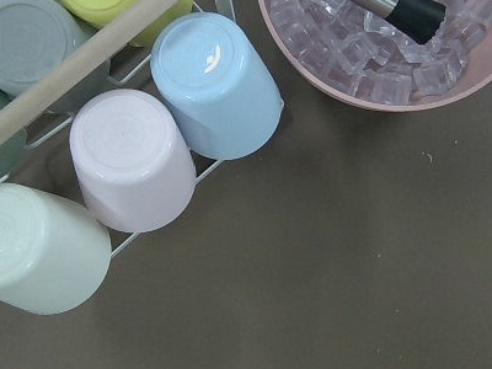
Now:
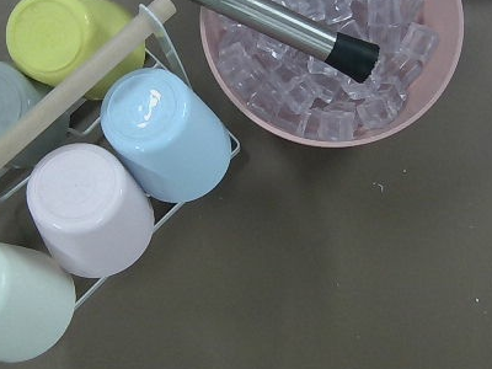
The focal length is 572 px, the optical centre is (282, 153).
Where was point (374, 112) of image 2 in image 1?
[433, 77]
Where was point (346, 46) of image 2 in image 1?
[410, 3]
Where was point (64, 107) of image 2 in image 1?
[114, 48]
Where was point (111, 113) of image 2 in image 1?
[162, 59]
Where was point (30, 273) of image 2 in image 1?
[68, 224]
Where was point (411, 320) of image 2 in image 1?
[452, 297]
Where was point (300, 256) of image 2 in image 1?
[340, 224]
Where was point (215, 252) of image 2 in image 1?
[252, 215]
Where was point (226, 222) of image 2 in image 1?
[265, 184]
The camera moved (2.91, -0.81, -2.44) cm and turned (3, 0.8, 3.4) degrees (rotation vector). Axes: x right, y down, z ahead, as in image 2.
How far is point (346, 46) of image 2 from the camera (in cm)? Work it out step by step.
In image 1: (410, 3)
Lens distortion: small
With the camera's turn undone = (410, 3) rotated by (-3, -0.8, -3.4) degrees = (392, 28)
Shift in x = 392 − 346 = 46 px
Pixels from centre = 392 − 282 = 110 px
Depth = (focal length × move right − pixels from centre × move ahead) / shift = (572 × 2.91 − 110 × (-2.44)) / 46 = (1664.52 − (-268.4)) / 46 = 1932.92 / 46 = 42.0 cm
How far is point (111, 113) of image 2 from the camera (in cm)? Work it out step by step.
In image 1: (162, 59)
Lens distortion: small
With the camera's turn undone = (162, 59) rotated by (-3, -0.8, -3.4) degrees = (150, 97)
Shift in x = 150 − 111 = 39 px
Pixels from centre = 150 − 282 = -132 px
Depth = (focal length × move right − pixels from centre × move ahead) / shift = (572 × 2.91 − (-132) × (-2.44)) / 39 = (1664.52 − 322.08) / 39 = 1342.44 / 39 = 34.4 cm
